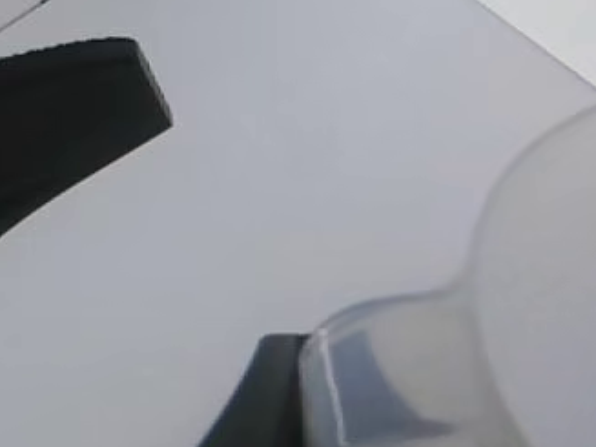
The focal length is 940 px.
* **viewer distance to the spot at [390, 97]:** 519 mm
* **the spot at [24, 181] depth (from camera):** 181 mm
* **the spot at [298, 119] depth estimate:** 531 mm
* **the spot at [254, 208] camera distance:** 505 mm
